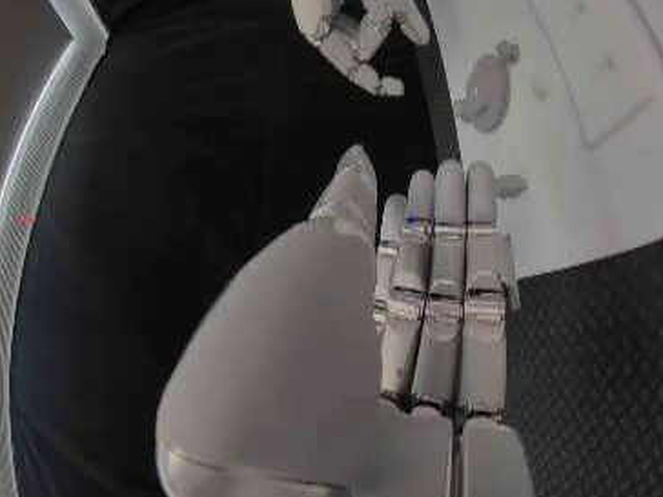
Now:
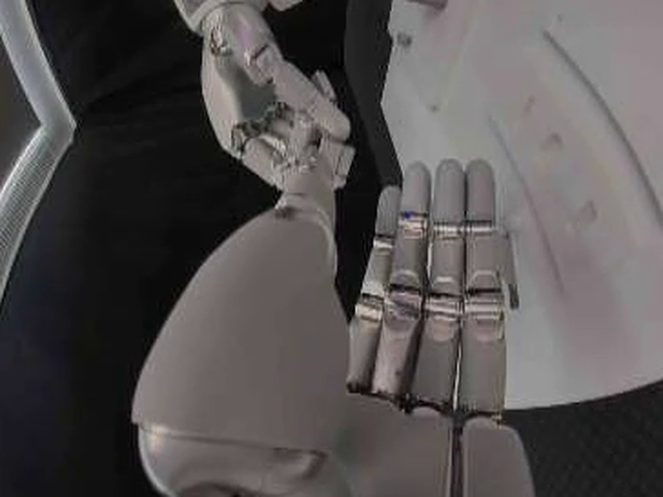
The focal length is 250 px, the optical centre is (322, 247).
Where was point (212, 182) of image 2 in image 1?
[248, 77]
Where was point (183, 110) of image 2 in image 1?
[217, 10]
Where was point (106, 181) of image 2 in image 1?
[139, 84]
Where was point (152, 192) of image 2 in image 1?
[187, 89]
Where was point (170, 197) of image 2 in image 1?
[205, 92]
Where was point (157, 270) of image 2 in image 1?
[193, 160]
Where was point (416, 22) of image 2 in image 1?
out of view
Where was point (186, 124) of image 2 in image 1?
[221, 24]
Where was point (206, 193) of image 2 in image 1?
[243, 87]
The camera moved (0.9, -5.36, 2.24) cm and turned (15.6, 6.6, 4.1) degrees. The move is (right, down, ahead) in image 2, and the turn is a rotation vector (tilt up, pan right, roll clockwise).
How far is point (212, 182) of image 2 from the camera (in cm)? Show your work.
Match in image 1: (248, 77)
Lens distortion: too large to triangulate
Estimated depth: about 84.9 cm
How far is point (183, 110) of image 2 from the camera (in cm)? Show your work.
Match in image 1: (217, 10)
Lens distortion: too large to triangulate
Estimated depth: about 104.3 cm
